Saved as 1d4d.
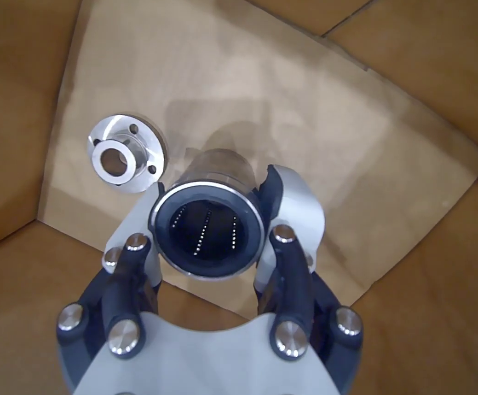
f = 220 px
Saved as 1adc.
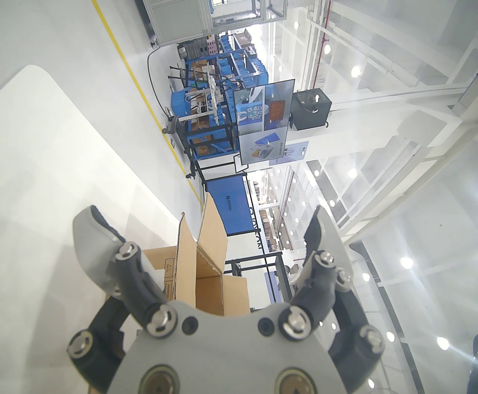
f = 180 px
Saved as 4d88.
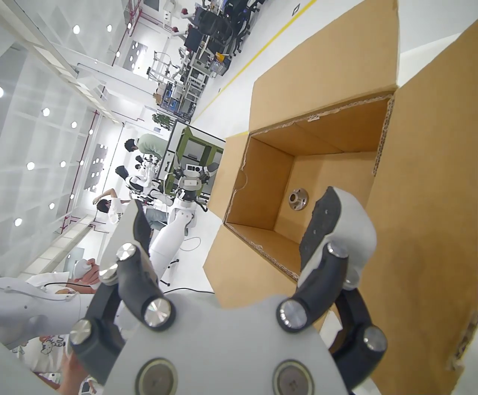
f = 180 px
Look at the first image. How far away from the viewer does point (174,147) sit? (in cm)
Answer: 14.9 cm.
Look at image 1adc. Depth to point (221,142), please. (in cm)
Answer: 320.6 cm.
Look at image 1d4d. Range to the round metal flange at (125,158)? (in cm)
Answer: 13.0 cm.
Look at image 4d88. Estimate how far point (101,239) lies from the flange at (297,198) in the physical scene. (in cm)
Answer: 672.5 cm.
